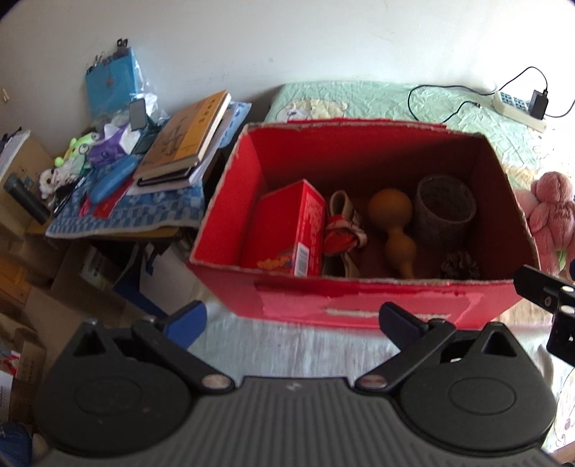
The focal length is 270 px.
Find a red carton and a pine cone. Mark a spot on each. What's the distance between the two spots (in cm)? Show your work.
Red carton: at (288, 230), depth ≈ 27.1 cm
Pine cone: at (460, 266), depth ≈ 24.3 cm
Difference in the image plane ≈ 18.6 cm
Depth difference = 27.1 − 24.3 = 2.8 cm
Total distance = √(difference in the image plane² + depth difference²) = √(18.6² + 2.8²) = 18.8 cm
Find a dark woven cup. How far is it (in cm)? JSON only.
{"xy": [446, 208], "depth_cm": 33.6}
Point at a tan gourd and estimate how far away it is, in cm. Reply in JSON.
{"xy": [394, 223], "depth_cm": 29.4}
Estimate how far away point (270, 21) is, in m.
0.478
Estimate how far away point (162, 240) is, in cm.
41.9
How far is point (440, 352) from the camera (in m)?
0.074
